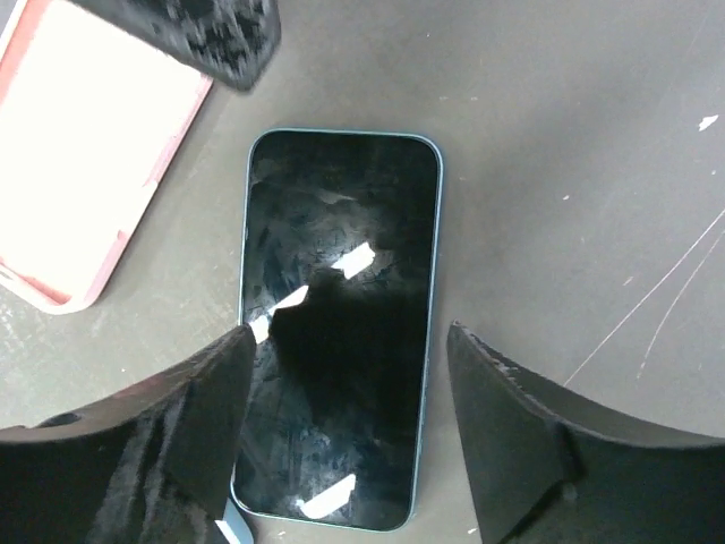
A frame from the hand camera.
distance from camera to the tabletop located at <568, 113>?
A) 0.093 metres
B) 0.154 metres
B) 0.154 metres
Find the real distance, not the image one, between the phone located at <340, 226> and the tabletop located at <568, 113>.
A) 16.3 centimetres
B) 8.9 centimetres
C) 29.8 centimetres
B) 8.9 centimetres
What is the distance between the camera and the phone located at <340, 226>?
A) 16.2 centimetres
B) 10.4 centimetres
A) 16.2 centimetres
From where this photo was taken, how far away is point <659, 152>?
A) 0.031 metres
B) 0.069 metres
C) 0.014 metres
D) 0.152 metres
D) 0.152 metres
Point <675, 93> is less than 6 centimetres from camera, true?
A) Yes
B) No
B) No
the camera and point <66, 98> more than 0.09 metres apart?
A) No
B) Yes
B) Yes
